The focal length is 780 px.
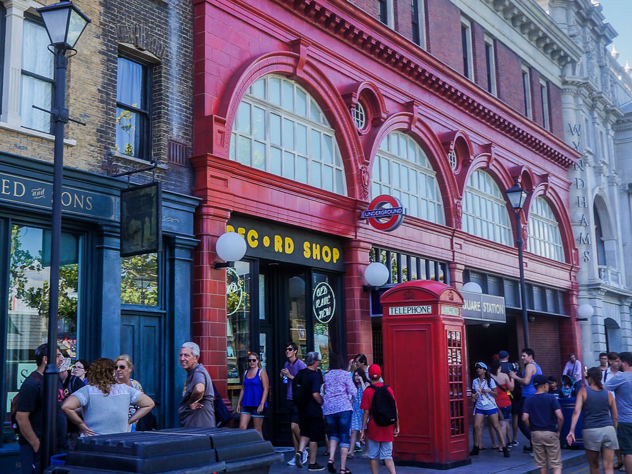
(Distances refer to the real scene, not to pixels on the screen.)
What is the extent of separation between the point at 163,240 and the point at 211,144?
7.02 ft

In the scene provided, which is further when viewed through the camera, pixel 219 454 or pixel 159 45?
pixel 159 45

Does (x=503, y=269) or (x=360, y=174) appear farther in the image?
(x=503, y=269)

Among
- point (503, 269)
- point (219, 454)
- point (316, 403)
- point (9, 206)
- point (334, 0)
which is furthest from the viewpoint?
point (503, 269)

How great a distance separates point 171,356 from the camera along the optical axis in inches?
542

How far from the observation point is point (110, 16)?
1349cm

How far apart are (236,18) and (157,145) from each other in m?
3.77

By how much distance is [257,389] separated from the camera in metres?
13.3

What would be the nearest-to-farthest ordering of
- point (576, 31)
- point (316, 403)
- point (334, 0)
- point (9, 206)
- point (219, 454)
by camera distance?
1. point (219, 454)
2. point (9, 206)
3. point (316, 403)
4. point (334, 0)
5. point (576, 31)

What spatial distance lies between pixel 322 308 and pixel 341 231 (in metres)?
1.87

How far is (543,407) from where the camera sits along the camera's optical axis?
11.1 meters

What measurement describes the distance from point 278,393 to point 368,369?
12.4ft

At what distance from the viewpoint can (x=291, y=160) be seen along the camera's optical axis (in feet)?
57.7

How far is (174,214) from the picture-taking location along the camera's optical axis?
1398 cm

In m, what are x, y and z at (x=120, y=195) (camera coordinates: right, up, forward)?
(-3.35, 0.71, 13.13)

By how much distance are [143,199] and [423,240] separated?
436 inches

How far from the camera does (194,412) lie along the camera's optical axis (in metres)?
11.0

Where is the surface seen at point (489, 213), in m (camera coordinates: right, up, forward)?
(5.96, 0.82, 27.30)

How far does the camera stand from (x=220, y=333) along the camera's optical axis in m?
14.5

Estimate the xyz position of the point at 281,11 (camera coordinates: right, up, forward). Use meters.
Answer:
(-0.79, 5.06, 17.36)

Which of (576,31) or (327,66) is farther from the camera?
(576,31)

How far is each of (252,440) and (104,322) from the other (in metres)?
6.16

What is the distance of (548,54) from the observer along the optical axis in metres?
33.7
